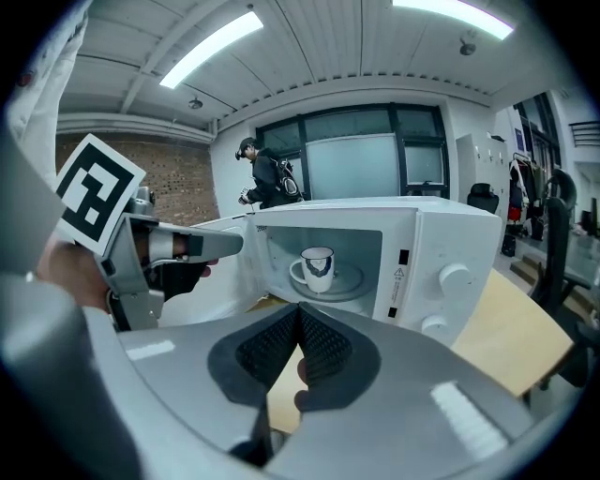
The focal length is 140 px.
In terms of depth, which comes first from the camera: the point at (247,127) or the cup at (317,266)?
It looks like the cup at (317,266) is nearer.
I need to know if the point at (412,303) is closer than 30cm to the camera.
yes
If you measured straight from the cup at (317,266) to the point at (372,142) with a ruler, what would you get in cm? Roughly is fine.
Just about 261cm.
